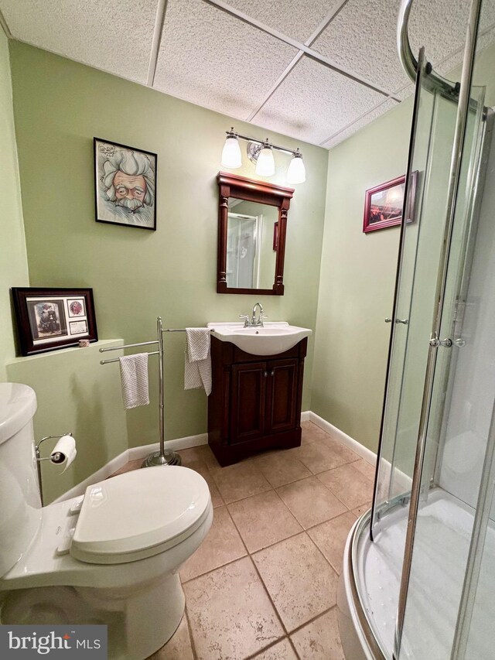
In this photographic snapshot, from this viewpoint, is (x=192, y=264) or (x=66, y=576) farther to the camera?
(x=192, y=264)

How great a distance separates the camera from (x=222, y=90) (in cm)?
145

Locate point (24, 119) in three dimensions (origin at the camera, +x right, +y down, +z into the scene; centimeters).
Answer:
(-108, -102, 126)

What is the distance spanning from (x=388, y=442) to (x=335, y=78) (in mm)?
1840

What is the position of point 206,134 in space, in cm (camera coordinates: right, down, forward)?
(-26, -125, 166)

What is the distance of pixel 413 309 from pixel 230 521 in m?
1.35

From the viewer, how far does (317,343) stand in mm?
2270

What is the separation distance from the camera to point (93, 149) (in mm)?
1407

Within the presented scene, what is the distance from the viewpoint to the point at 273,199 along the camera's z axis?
1.89 m

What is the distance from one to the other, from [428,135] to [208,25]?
1021 millimetres

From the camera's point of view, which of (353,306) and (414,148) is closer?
(414,148)

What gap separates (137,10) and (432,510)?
95.0 inches

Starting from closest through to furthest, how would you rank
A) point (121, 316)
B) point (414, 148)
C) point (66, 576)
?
1. point (66, 576)
2. point (414, 148)
3. point (121, 316)

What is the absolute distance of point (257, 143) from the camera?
1748mm

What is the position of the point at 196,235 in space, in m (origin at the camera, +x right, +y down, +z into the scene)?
(-0.34, -0.63, 1.72)

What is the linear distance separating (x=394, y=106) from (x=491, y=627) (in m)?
2.36

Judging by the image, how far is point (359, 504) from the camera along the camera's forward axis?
1451 mm

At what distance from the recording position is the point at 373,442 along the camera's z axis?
1782 millimetres

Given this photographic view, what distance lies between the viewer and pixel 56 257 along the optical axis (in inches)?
54.8

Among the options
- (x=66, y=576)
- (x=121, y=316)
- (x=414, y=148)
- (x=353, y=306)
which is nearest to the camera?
(x=66, y=576)

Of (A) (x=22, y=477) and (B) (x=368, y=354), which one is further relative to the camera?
(B) (x=368, y=354)

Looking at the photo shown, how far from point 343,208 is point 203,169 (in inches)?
41.5

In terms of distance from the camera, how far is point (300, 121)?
5.62 feet
